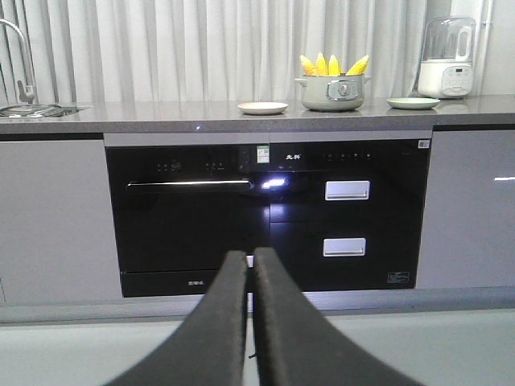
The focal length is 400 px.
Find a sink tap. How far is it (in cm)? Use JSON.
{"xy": [29, 75], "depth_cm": 185.9}
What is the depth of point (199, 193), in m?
1.451
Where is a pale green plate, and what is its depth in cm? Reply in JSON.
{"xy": [412, 103], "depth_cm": 153.1}
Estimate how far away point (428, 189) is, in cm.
148.5
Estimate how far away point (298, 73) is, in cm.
196.0
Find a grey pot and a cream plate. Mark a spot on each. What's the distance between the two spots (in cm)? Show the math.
Grey pot: pixel (331, 92), depth ~ 145.1 cm
Cream plate: pixel (261, 108), depth ~ 156.6 cm
Gap across the image ~ 25.3 cm
Depth gap = 156.6 - 145.1 = 11.5 cm
Total distance = sqrt(gap across the image**2 + depth gap**2) = sqrt(25.3**2 + 11.5**2) = 27.8 cm
